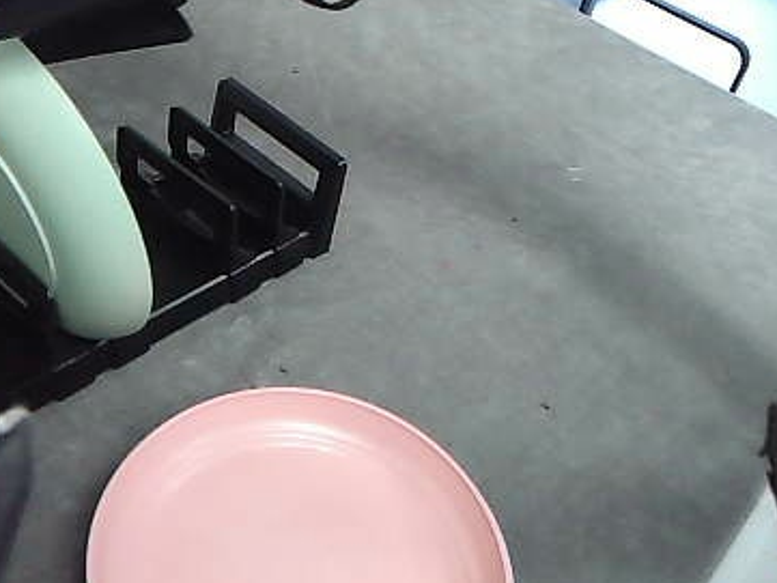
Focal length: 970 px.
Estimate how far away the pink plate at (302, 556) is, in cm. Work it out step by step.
Physical size ≈ 20.4 cm
Edge pixels: (87, 551), (506, 551)
Apparent size = 506 − 87 = 419 px
Distance = focal length × physical size ÷ apparent size = 970 × 20.4 ÷ 419 = 47.2 cm
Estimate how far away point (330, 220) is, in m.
0.680
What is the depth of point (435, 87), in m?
0.903
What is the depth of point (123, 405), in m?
0.554
